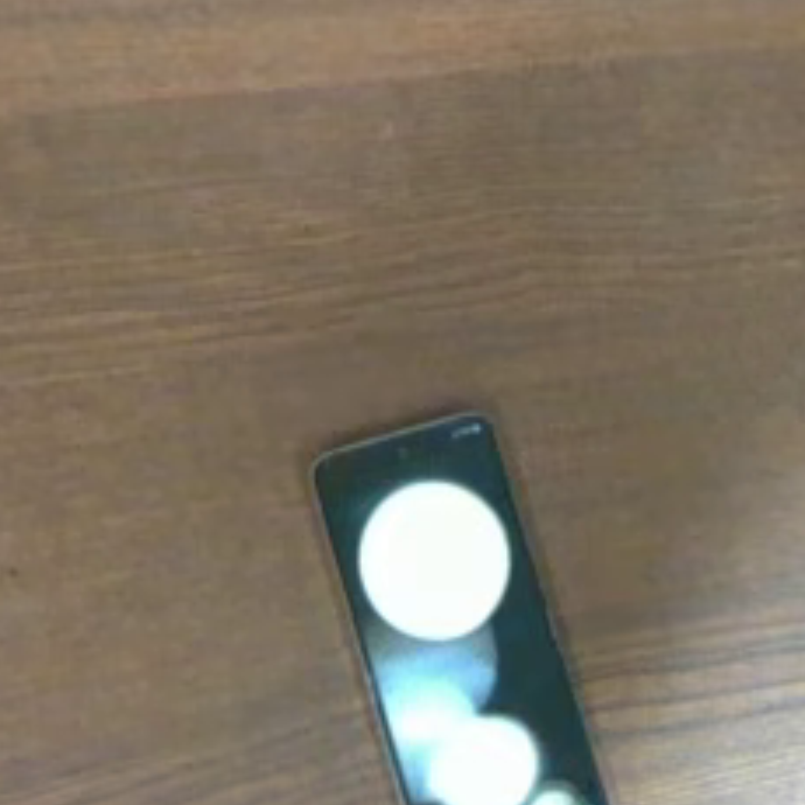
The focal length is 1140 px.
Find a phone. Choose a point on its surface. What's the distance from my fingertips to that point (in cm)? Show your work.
Where the fingertips would meet: pixel (406, 674), depth ≈ 9.5 cm
Phone: pixel (474, 705), depth ≈ 40.9 cm
Forward = object depth − fingertip depth = 40.9 − 9.5 = 31.4 cm
Right of the fingertips ≈ 2.1 cm
Down from the fingertips ≈ 12.2 cm
Straight-line distance = √(forward² + right² + down²) = √(31.4² + 2.1² + 12.2²) = 33.8 cm
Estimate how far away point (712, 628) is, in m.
0.438
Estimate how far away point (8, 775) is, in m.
0.377
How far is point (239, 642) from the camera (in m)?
0.402
